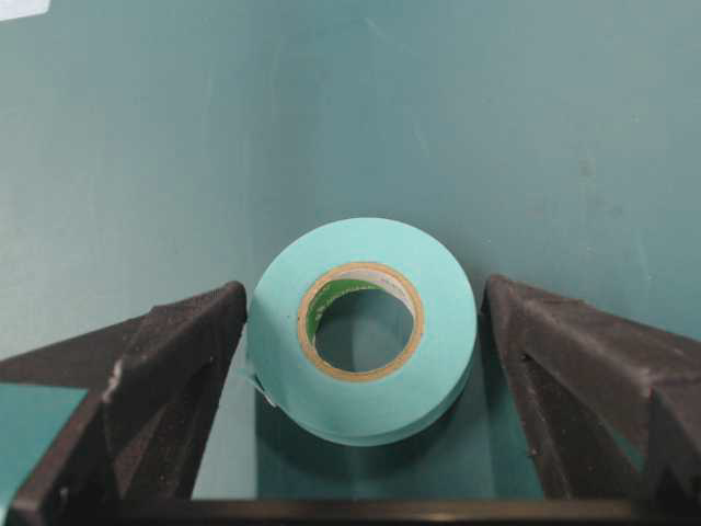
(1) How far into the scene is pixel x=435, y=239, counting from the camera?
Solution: Maybe 16.9 centimeters.
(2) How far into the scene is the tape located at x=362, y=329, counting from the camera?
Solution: Maybe 17.6 centimeters.
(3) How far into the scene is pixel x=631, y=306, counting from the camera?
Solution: Maybe 16.8 centimeters.
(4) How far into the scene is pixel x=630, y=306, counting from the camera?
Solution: Maybe 16.8 centimeters.
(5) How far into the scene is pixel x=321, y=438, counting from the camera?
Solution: Maybe 16.5 centimeters.
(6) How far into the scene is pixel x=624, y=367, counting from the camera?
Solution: Maybe 9.6 centimeters.
